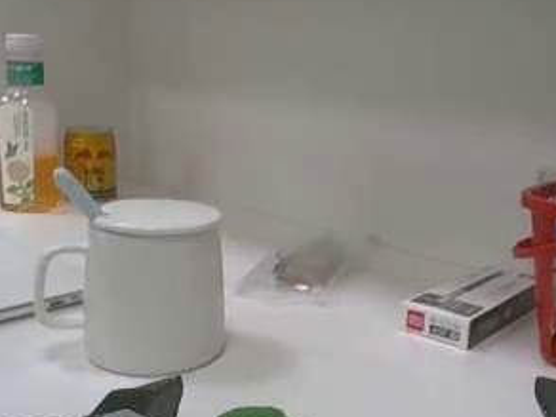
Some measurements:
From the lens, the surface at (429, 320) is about 53.9 cm away.
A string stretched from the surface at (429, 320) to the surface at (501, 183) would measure 20.5 cm.
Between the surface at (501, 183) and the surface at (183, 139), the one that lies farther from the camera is the surface at (183, 139).
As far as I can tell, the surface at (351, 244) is 79.4 cm from the camera.
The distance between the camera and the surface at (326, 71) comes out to 82.2 cm.
